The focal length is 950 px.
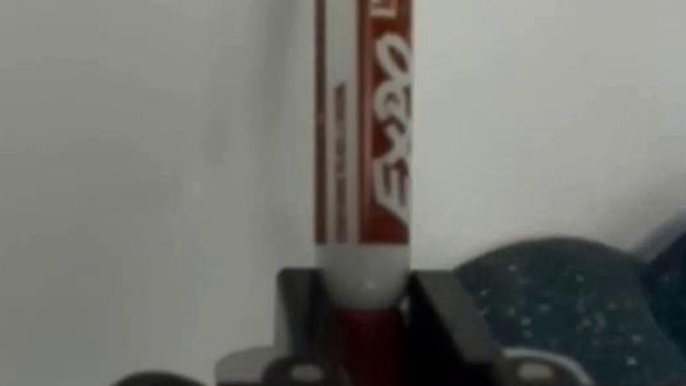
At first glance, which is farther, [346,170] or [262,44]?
[262,44]

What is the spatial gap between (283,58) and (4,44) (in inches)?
2.47

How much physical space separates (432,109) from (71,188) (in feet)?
0.294

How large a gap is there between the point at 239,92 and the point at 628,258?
116mm

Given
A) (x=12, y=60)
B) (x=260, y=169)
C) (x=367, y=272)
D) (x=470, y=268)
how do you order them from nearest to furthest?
1. (x=367, y=272)
2. (x=12, y=60)
3. (x=260, y=169)
4. (x=470, y=268)

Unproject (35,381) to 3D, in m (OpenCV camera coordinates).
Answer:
(-0.085, 0.052, 0.253)

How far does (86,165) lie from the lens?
0.726 ft

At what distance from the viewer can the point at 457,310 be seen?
0.509 ft

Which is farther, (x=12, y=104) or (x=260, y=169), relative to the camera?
(x=260, y=169)

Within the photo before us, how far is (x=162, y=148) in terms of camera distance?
0.735ft

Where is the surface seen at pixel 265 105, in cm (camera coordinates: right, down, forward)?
(-1.9, -2.1, 22.5)

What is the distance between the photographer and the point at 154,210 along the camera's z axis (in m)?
0.233

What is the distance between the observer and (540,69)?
0.241m

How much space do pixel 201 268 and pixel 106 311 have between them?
0.028 metres

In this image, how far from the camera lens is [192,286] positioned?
9.81 inches

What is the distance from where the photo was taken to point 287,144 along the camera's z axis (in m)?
0.233

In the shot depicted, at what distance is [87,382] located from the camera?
0.846ft

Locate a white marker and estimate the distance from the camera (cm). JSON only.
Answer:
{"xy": [363, 68], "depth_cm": 16.2}
